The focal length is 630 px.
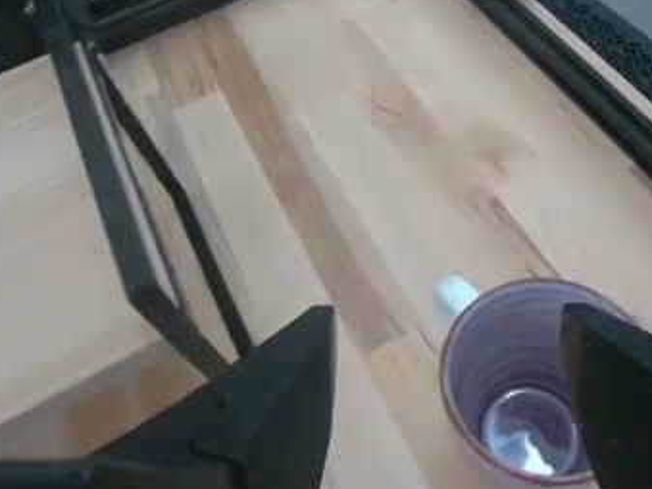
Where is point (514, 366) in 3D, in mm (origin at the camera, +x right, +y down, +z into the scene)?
(97, 62, 313)

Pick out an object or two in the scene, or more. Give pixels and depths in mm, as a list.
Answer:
- mug (527, 409): 332 mm

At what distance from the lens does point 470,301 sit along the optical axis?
0.286 metres

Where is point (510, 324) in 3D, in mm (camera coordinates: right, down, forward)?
(85, 37, 282)

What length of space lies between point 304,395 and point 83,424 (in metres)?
0.347

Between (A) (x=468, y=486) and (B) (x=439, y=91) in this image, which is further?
(B) (x=439, y=91)

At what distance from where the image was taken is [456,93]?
472mm

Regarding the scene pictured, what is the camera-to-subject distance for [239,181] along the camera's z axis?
1.530ft

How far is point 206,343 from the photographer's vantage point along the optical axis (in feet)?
0.795

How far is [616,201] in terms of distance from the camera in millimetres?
394

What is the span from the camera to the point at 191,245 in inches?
17.43

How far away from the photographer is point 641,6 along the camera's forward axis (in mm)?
1728

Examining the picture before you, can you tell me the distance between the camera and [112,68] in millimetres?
564

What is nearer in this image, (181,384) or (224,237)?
(181,384)

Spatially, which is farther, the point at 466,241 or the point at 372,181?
the point at 372,181

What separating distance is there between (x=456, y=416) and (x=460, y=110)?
11.02 inches

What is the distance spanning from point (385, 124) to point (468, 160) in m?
0.073

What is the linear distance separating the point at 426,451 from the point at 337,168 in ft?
0.687
